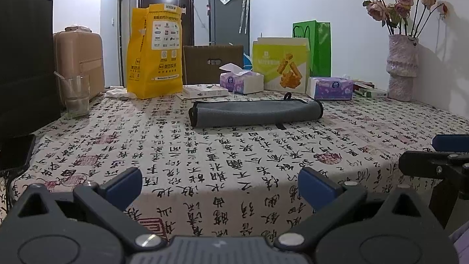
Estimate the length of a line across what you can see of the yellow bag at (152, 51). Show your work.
Physical size ≈ 18.7 cm
Opposite edges: (127, 51), (181, 51)
Size in pixels = 181 - 127 = 54 px
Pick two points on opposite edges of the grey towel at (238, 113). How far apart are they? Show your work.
Physical size ≈ 29.8 cm
Opposite edges: (189, 115), (323, 111)
Size in pixels = √((323 - 189)² + (115 - 111)²) = 134 px
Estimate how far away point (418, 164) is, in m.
0.131
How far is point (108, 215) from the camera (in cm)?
6.9
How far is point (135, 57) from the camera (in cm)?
77.7
